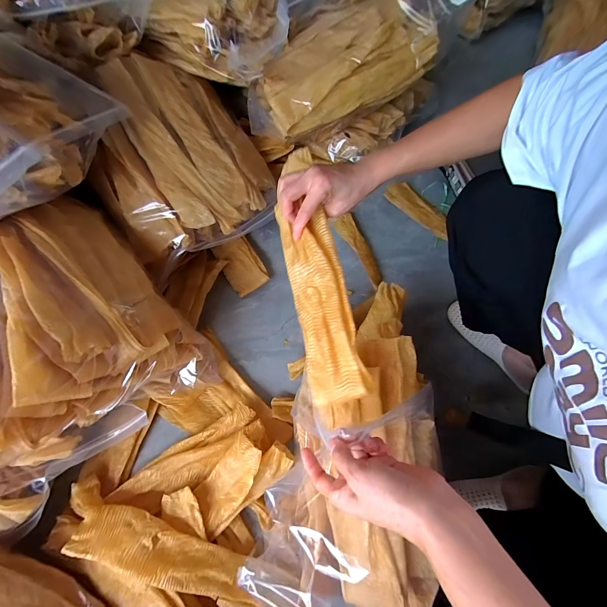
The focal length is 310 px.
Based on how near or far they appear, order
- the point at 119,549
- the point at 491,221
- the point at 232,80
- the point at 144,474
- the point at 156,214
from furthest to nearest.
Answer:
1. the point at 232,80
2. the point at 156,214
3. the point at 144,474
4. the point at 119,549
5. the point at 491,221

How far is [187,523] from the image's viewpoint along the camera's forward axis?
1.715 ft

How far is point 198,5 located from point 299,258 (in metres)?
0.599

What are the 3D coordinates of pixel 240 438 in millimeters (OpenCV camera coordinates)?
(-108, 231, 535)

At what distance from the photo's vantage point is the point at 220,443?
1.796 ft

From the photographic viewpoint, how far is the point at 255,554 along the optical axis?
51.0 cm

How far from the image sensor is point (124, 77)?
0.609m

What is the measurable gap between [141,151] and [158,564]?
72.1 cm

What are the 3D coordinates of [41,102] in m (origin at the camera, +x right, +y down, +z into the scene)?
(-0.387, -0.297, 0.462)

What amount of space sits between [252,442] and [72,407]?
0.278 m

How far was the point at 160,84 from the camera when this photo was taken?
637 millimetres

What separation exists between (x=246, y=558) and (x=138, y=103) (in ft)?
2.766

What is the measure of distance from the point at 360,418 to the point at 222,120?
66.4 cm

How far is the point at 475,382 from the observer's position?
2.116ft

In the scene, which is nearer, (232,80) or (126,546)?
(126,546)

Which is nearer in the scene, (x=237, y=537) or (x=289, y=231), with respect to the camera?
(x=289, y=231)

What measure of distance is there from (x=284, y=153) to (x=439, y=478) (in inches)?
28.87

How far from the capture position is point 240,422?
1.881 ft

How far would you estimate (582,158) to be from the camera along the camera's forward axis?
28.9 cm

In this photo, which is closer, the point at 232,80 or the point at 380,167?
the point at 380,167

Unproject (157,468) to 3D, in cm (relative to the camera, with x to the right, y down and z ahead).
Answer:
(-25.8, 29.1, 55.0)

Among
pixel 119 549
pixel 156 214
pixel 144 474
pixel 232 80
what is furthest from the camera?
pixel 232 80

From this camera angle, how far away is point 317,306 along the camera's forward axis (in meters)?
0.395
